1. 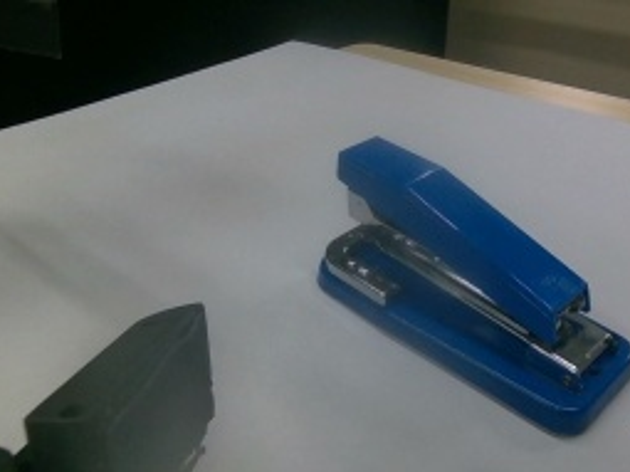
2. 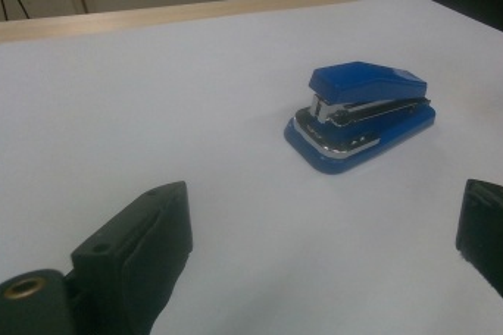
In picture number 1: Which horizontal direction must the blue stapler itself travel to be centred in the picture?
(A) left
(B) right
(A)
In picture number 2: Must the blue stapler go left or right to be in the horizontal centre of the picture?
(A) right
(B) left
(B)
